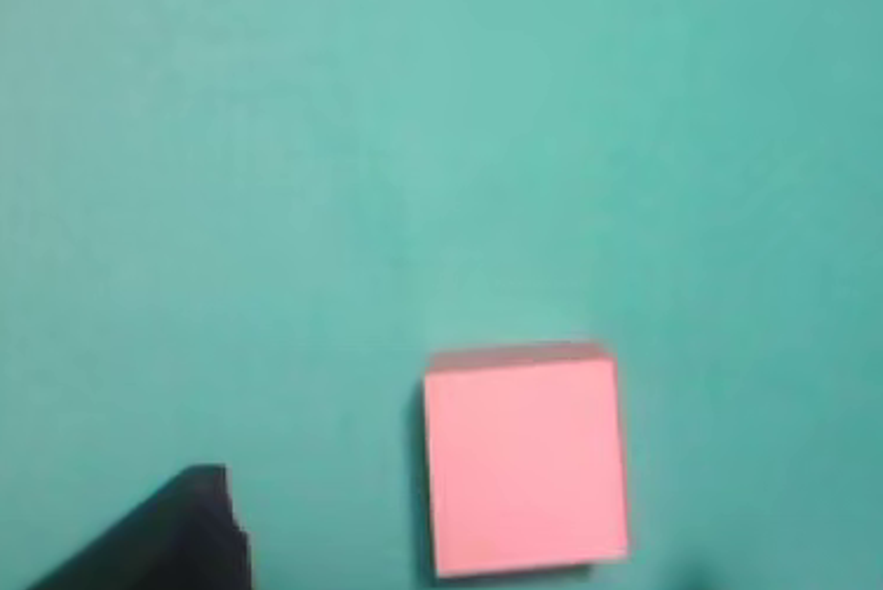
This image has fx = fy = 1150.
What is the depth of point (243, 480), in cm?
19.8
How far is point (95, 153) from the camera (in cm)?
19.8
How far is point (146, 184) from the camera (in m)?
0.198
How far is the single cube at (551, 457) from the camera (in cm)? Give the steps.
Real size ≈ 3.1 cm
Edge pixels: (423, 467), (626, 452)
Size in the image = √((626 − 423)² + (467 − 452)²) = 204 px
Depth = focal length × real size / size in the image = 1150 × 3.1 / 204 = 17.5 cm
